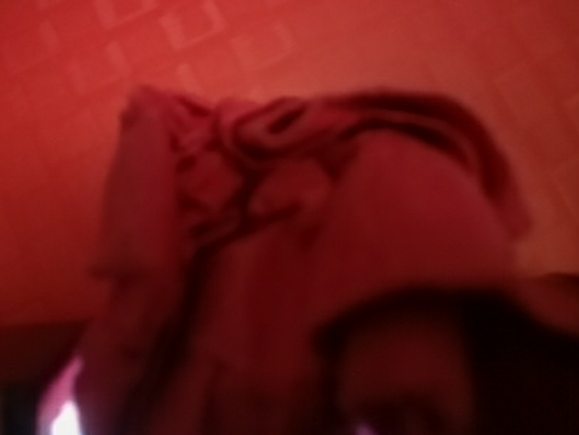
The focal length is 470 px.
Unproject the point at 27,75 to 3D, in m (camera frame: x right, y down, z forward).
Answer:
(-0.040, -0.021, 0.067)

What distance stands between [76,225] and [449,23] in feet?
0.215

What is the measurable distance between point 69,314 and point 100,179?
2.0 centimetres

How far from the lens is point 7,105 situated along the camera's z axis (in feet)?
0.217

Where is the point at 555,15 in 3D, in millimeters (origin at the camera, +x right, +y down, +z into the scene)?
(44, -33, 77)

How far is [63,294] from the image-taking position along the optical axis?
6.6cm

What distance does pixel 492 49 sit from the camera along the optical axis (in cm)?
7.5

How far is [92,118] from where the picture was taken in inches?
2.65

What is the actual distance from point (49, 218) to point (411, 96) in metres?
0.057

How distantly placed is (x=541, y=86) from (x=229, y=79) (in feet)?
0.163

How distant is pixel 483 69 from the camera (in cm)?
7.5

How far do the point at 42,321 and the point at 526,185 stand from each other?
0.246 ft

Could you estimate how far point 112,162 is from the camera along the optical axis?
0.067m

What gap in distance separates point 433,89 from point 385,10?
0.015 metres

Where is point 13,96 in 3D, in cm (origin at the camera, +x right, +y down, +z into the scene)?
(-4.2, -1.8, 6.6)

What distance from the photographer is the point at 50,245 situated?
0.217 ft

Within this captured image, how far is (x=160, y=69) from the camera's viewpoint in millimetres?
69

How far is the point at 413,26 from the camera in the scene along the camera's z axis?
74 millimetres
